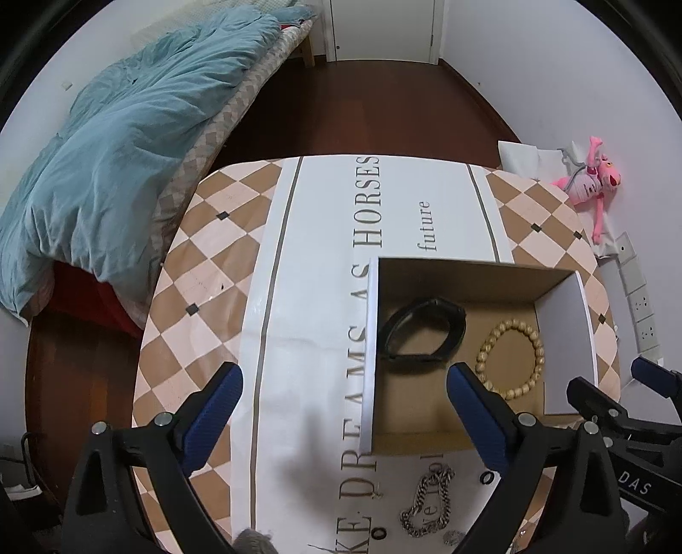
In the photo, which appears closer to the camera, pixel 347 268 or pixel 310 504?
pixel 310 504

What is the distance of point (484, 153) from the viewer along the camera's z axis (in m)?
0.95

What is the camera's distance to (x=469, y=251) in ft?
0.79

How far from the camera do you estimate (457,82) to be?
1311 millimetres

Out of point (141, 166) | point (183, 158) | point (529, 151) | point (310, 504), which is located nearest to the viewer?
point (310, 504)

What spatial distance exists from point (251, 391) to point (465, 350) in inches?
7.28

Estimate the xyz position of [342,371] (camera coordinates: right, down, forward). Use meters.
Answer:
(0.000, 0.066, 0.204)

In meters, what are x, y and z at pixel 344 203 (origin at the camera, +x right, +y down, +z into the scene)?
(0.002, -0.094, 0.274)

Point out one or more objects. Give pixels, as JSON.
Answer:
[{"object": "silver link chain", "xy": [426, 507]}]

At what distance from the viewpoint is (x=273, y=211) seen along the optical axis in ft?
0.90

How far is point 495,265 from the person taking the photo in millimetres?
160

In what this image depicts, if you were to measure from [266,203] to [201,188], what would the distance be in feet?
0.38

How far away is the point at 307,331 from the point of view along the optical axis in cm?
21.9

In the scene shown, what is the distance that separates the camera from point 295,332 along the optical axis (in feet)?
0.72

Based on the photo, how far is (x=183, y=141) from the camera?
1.071 feet

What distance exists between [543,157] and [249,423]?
1.06 metres

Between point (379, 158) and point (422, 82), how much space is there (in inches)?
64.95

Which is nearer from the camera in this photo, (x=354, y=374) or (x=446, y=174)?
(x=354, y=374)
